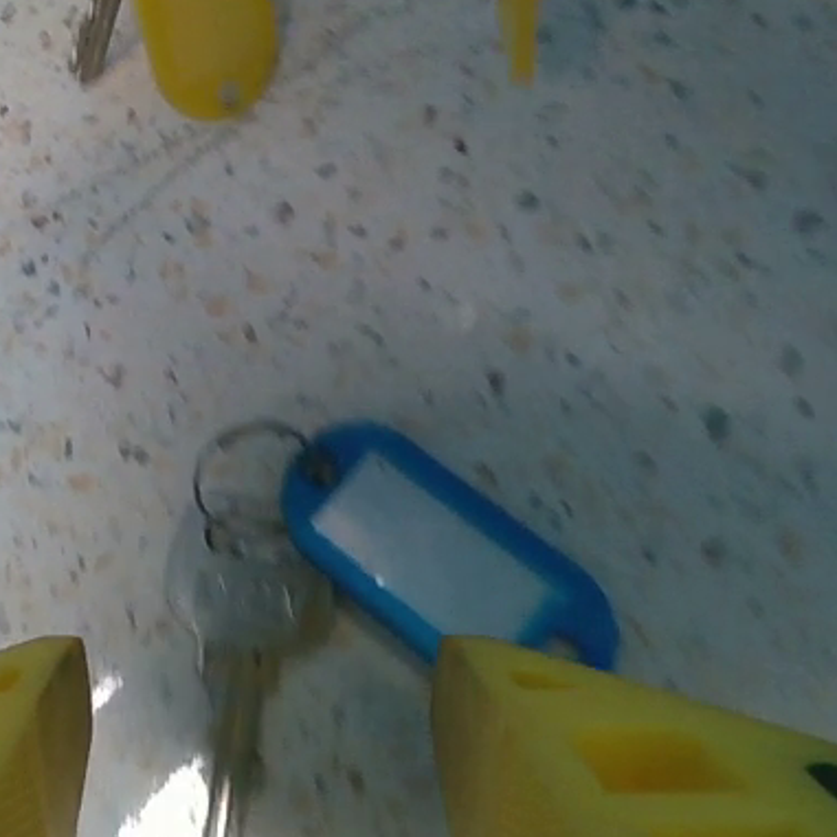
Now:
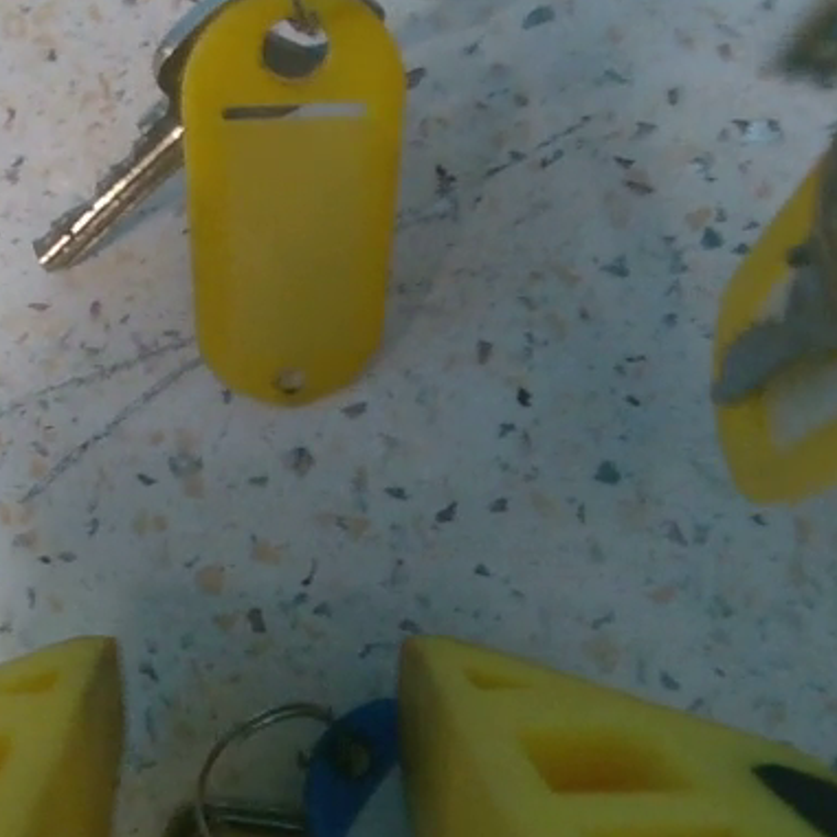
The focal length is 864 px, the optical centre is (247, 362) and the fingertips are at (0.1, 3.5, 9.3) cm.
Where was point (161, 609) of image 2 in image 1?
[180, 329]
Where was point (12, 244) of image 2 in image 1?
[70, 74]
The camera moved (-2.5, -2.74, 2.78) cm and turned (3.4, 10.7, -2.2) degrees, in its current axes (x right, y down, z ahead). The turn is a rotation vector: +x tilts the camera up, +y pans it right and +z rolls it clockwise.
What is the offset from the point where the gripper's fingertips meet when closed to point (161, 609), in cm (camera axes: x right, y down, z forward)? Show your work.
Same point in image 1: (180, 329)
Lens distortion: small
With the camera's turn undone = (180, 329) rotated by (-3.4, -10.7, 2.2) degrees = (14, 374)
Shift in y = 374 - 609 = -235 px
Pixels from centre = 374 - 362 = 12 px
Depth = (focal length * move down - pixels from centre * move ahead) / shift = (864 * (-2.74) - 12 * 2.78) / (-235) = (-2367.36 - 33.36) / (-235) = -2400.72 / (-235) = 10.2 cm
Right of the camera = (x - centre x) * depth / focal length = (161 - 247) * 10.2 / 864 = -1.0 cm
Down from the camera = (y - centre y) * depth / focal length = (609 - 362) * 10.2 / 864 = 2.9 cm
Offset = (right, down, depth) - fingertips = (-1.0, 2.9, 10.2) - (0.1, 3.5, 9.3) = (-1.1, -0.6, 0.9) cm
Between the fingers? maybe
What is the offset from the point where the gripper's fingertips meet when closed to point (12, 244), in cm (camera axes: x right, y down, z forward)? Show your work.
Same point in image 1: (70, 74)
Lens distortion: small
With the camera's turn undone = (70, 74) rotated by (-3.4, -10.7, 2.2) degrees = (-91, 106)
Shift in y = 106 - 244 = -138 px
Pixels from centre = 106 - 362 = -256 px
Depth = (focal length * move down - pixels from centre * move ahead) / shift = (864 * (-2.74) - (-256) * 2.78) / (-138) = (-2367.36 - (-711.68)) / (-138) = -1655.68 / (-138) = 12.0 cm
Right of the camera = (x - centre x) * depth / focal length = (12 - 247) * 12.0 / 864 = -3.3 cm
Down from the camera = (y - centre y) * depth / focal length = (244 - 362) * 12.0 / 864 = -1.6 cm
Offset = (right, down, depth) - fingertips = (-3.3, -1.6, 12.0) - (0.1, 3.5, 9.3) = (-3.4, -5.1, 2.7) cm
Between the fingers? no
